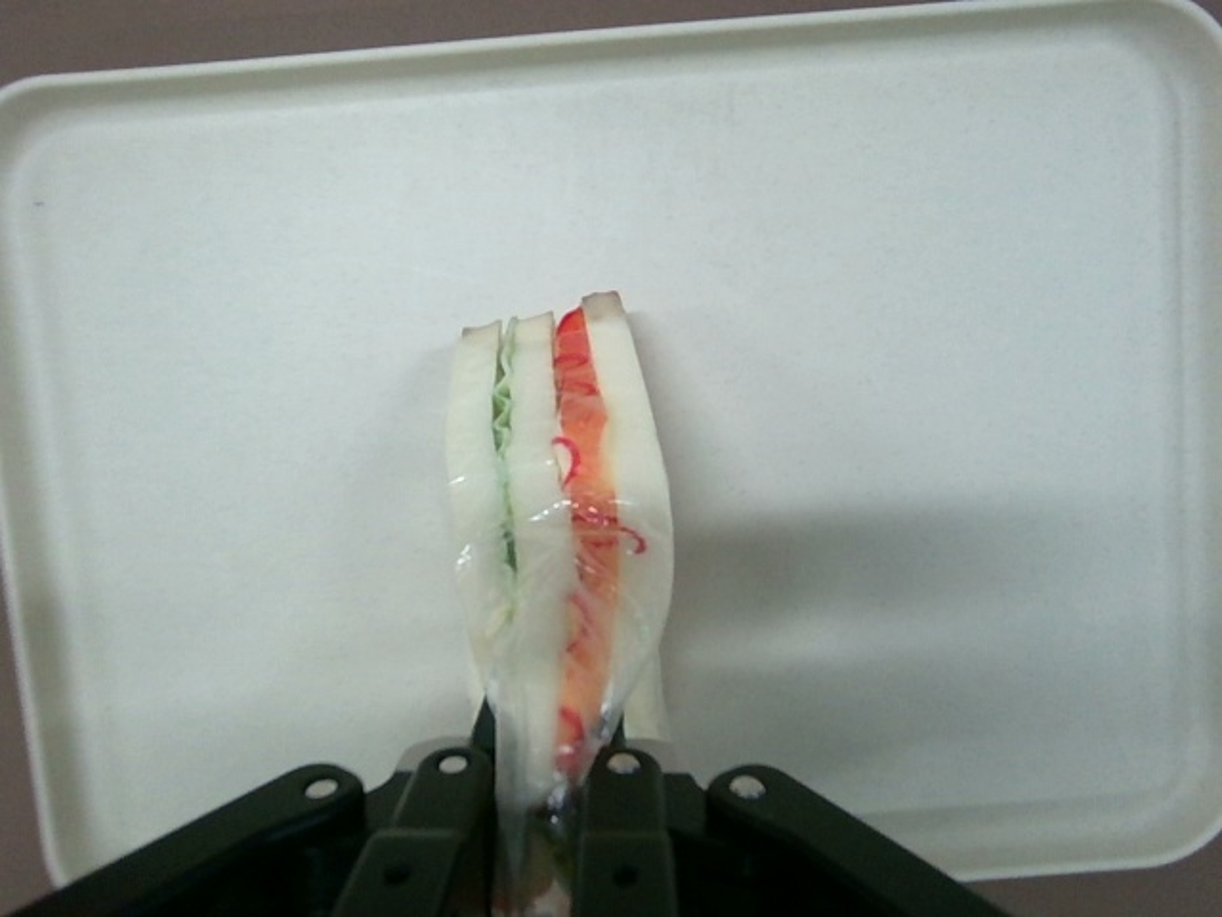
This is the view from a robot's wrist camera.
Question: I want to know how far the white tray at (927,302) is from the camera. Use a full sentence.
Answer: The depth of the white tray at (927,302) is 227 mm.

